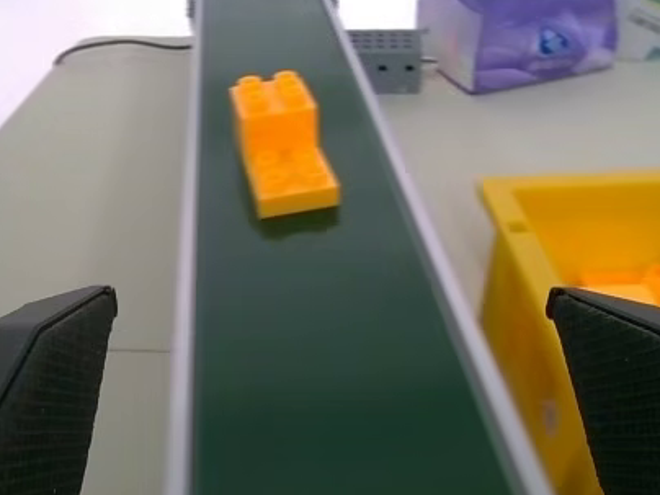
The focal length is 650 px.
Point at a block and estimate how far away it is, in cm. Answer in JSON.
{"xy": [285, 144], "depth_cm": 26.2}
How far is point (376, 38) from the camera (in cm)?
49.0
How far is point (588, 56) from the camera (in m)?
0.480
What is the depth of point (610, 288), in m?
0.269
